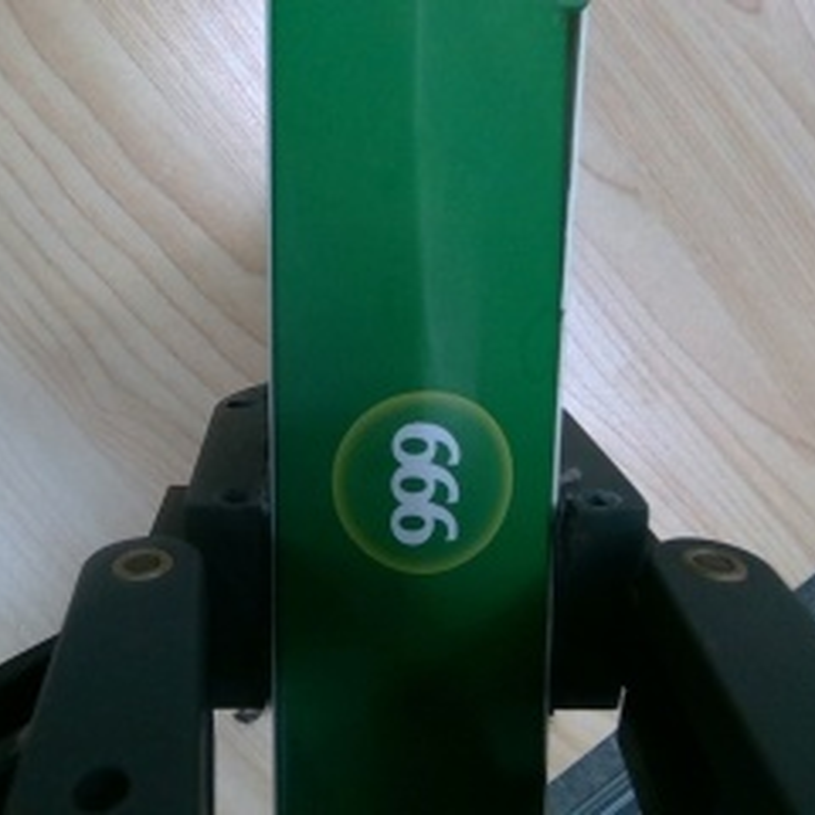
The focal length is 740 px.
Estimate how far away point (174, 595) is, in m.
0.07
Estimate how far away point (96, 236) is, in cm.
22.0
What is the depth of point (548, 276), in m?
0.07
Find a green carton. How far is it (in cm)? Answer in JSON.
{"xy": [422, 86], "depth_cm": 7.0}
